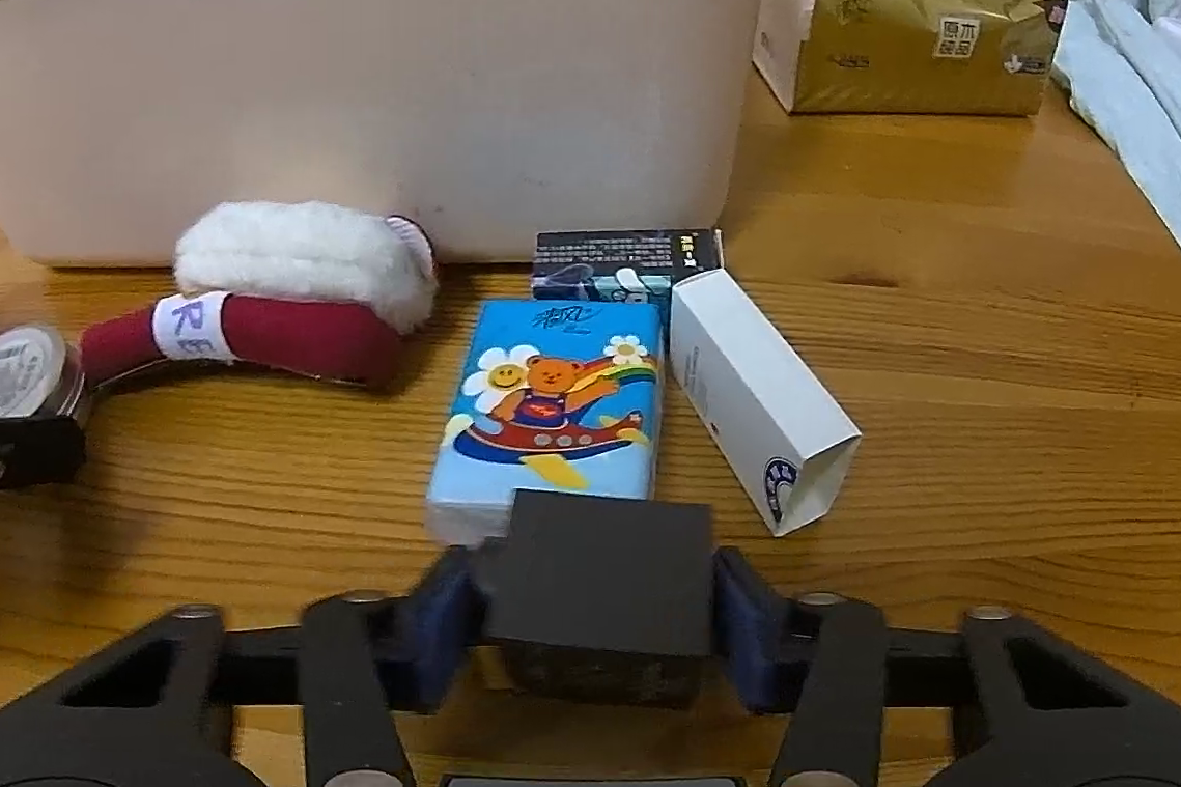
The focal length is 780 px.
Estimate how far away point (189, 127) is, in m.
0.18
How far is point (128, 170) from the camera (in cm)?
19.4
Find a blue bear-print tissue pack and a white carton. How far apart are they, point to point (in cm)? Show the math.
Blue bear-print tissue pack: pixel (553, 413), depth ≈ 17.1 cm
White carton: pixel (760, 404), depth ≈ 16.3 cm
Difference across the image ≈ 4.5 cm
Depth difference = 17.1 - 16.3 = 0.8 cm
Total distance = √(difference across the image² + depth difference²) = √(4.5² + 0.8²) = 4.6 cm
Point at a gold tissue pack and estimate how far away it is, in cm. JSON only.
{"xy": [915, 31], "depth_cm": 26.8}
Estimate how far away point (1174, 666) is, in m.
0.14
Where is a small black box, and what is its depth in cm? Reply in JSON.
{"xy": [603, 579], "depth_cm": 12.2}
